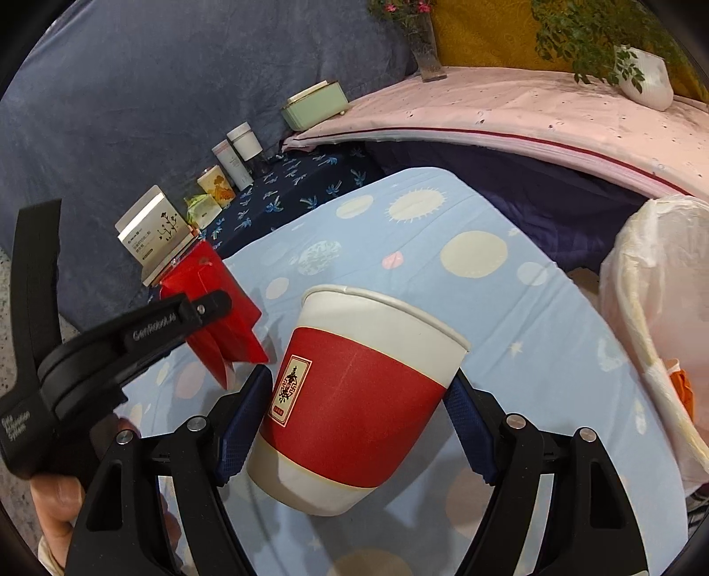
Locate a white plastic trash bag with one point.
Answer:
(656, 288)

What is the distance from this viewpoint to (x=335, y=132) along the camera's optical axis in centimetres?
57.0

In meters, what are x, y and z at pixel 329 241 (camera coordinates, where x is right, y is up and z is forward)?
(-0.030, 0.062, 0.297)

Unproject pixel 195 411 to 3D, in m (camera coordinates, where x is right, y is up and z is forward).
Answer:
(-0.154, -0.109, 0.215)

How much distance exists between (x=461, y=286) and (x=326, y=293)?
123mm

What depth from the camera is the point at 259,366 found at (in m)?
0.107

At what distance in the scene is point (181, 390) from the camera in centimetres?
24.3

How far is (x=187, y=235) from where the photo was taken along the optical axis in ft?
2.130

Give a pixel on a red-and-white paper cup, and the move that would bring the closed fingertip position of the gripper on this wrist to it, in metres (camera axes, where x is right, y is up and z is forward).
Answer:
(355, 399), offset (-0.002, 0.004, -0.044)

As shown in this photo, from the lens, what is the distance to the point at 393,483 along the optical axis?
0.403 feet

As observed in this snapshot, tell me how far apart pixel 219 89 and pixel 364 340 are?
963 millimetres

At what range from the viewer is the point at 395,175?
1.157 feet

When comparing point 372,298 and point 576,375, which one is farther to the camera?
point 576,375

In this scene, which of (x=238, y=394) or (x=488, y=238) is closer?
(x=238, y=394)

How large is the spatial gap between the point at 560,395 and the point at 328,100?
87.7cm

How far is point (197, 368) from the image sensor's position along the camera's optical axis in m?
0.254

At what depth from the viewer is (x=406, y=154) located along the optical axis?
0.615m

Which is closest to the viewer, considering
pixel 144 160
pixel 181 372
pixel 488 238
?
pixel 488 238

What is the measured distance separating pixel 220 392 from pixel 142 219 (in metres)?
0.777
